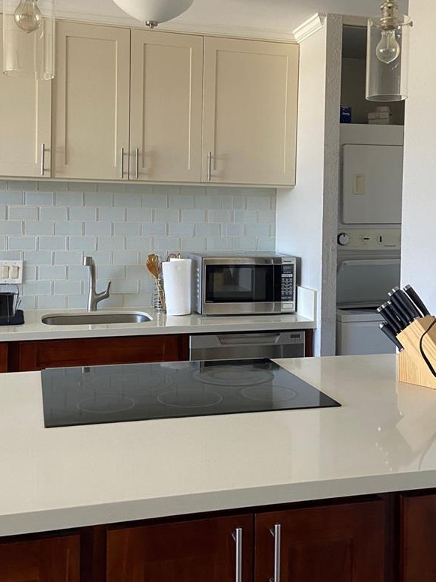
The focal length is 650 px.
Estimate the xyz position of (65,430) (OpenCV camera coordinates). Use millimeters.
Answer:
(-330, 298, 1445)

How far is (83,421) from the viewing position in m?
1.50

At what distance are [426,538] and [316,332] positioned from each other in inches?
71.6

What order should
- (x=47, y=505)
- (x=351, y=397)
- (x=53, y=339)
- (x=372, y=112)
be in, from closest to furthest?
(x=47, y=505) → (x=351, y=397) → (x=53, y=339) → (x=372, y=112)

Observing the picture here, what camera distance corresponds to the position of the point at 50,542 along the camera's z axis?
114 centimetres

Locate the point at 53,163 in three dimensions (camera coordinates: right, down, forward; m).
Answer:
(-0.77, -0.59, 2.99)

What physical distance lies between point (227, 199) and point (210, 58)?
2.60 feet

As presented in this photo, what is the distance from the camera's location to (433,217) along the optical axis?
2112 millimetres

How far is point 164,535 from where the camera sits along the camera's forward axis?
3.89ft

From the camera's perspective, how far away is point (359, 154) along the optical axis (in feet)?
10.2

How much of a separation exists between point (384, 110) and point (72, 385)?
2.36 meters

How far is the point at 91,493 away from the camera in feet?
3.76

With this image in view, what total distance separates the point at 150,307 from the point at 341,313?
1.00 meters

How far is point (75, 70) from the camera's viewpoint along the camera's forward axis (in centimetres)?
296

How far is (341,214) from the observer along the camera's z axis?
3.12 m

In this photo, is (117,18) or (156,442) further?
(117,18)

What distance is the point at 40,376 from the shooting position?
1879 mm

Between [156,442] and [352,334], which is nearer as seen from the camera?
[156,442]

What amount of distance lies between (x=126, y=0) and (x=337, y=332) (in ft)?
5.91

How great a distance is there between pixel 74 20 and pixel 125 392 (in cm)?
198

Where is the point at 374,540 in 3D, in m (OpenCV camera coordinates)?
(0.30, 0.48, 1.30)

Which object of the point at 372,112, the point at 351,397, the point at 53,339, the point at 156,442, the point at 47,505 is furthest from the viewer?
the point at 372,112

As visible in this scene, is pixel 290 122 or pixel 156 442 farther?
pixel 290 122
